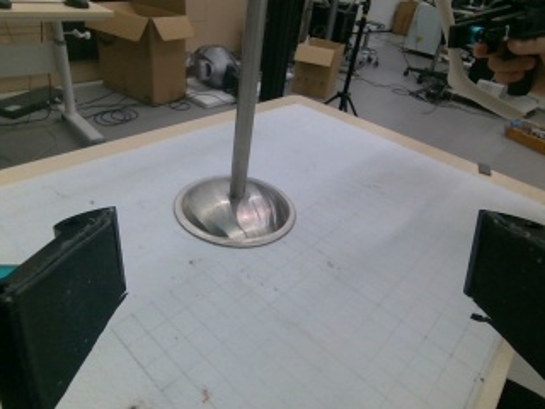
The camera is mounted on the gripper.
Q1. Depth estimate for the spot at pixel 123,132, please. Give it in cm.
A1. approx. 192.4 cm

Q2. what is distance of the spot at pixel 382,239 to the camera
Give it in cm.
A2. approx. 45.1 cm

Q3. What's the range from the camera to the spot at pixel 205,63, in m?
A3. approx. 2.526 m

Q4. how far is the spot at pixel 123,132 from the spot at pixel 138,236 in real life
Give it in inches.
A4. approx. 67.8 in

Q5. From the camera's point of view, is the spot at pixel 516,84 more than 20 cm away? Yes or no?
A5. yes

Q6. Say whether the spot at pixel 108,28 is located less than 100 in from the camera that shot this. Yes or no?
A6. yes

